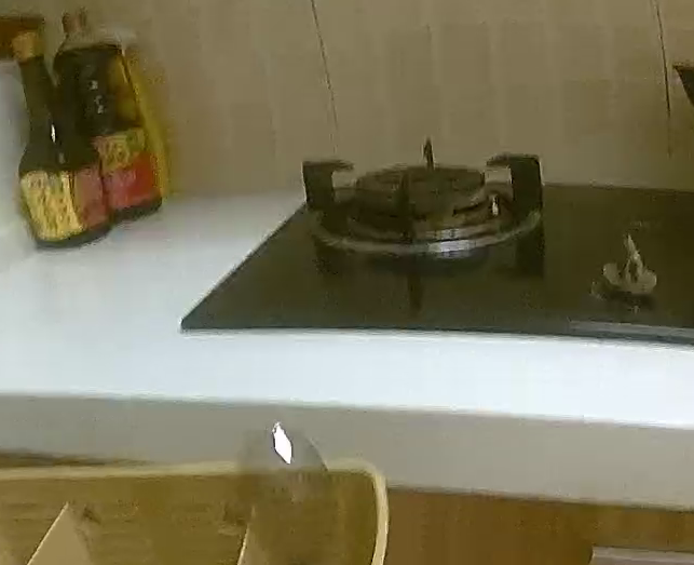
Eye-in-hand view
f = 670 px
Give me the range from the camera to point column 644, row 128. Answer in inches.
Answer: 30.7
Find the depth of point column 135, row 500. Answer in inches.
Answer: 9.8
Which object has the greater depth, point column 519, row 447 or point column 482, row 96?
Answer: point column 482, row 96
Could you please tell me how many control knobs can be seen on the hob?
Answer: One control knob can be seen on the hob.
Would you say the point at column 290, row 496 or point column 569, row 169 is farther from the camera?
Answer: point column 569, row 169
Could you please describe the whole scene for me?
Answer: This is a kitchen counter with a black gas hob set into a white worktop, in front of a beige tiled wall. Dark bottles with yellow and red labels stand on the left. A yellowish-brown object with a pale rim is partly visible at the bottom, near a blurry, shiny thing.
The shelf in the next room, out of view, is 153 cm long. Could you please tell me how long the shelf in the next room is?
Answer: The shelf in the next room is 153 cm long.
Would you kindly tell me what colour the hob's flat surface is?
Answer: Black
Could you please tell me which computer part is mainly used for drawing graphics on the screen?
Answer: The graphics card (GPU)
